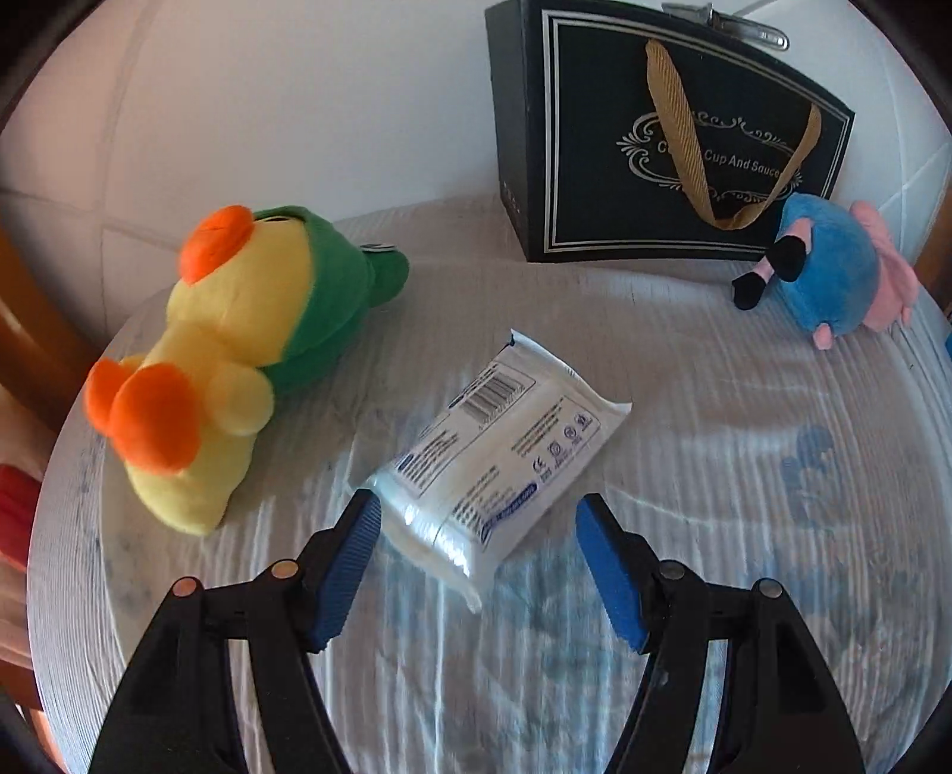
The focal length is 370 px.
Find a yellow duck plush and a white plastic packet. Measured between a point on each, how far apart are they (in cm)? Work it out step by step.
Yellow duck plush: at (238, 358), depth ≈ 12.7 cm
White plastic packet: at (500, 451), depth ≈ 14.1 cm
Gap across the image ≈ 11.3 cm
Depth gap = 14.1 - 12.7 = 1.4 cm
Distance = sqrt(gap across the image^2 + depth gap^2) = sqrt(11.3^2 + 1.4^2) = 11.4 cm
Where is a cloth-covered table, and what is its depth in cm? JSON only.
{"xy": [714, 447], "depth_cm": 15.3}
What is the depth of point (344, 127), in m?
0.227
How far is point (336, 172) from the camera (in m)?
0.262
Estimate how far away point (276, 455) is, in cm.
17.4
